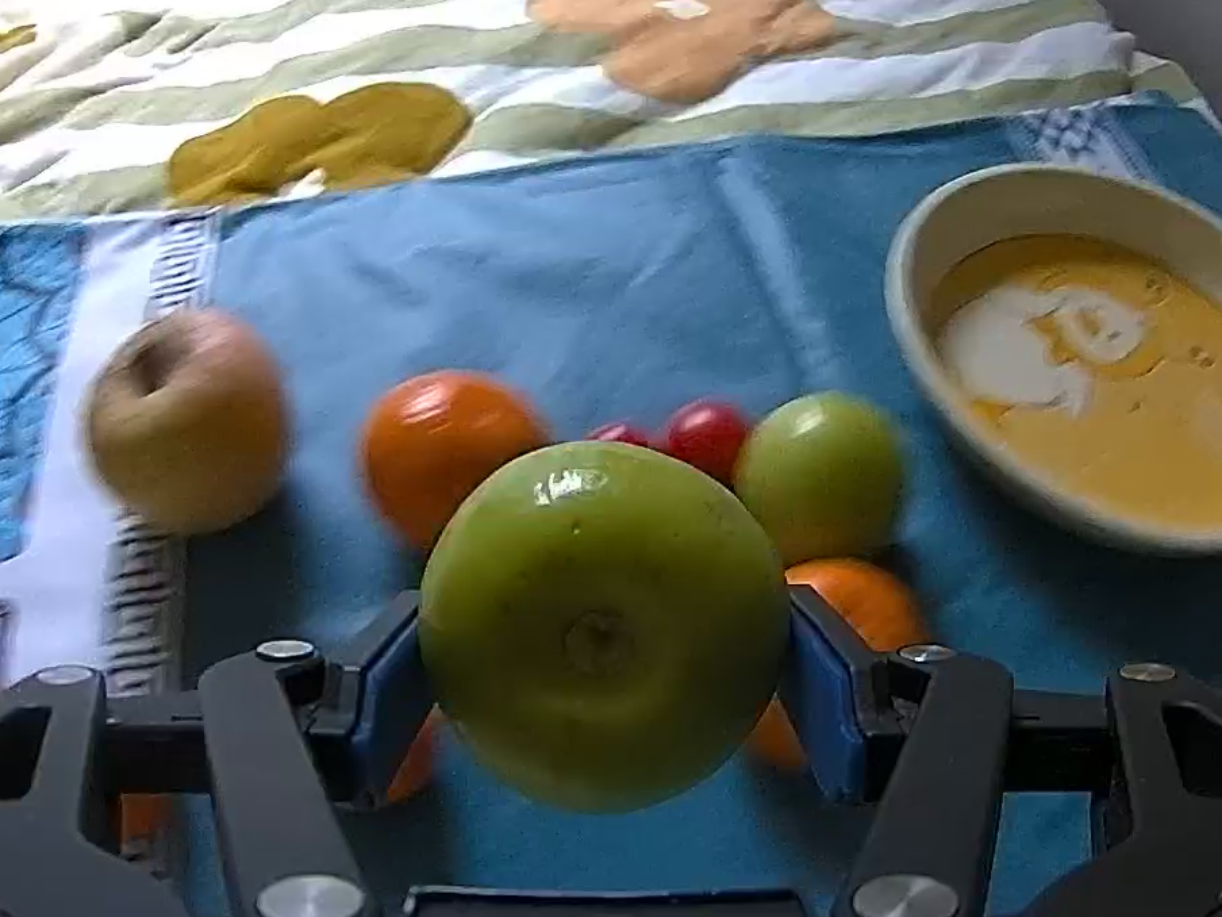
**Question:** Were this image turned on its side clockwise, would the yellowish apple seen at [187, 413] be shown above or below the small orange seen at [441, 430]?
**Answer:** above

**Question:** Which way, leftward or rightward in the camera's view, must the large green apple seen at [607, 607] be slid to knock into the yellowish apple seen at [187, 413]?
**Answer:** leftward

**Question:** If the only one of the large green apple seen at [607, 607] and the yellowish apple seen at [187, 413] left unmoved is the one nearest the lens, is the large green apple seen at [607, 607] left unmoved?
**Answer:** yes

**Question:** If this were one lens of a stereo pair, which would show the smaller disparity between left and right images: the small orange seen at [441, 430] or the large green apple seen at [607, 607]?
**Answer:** the small orange

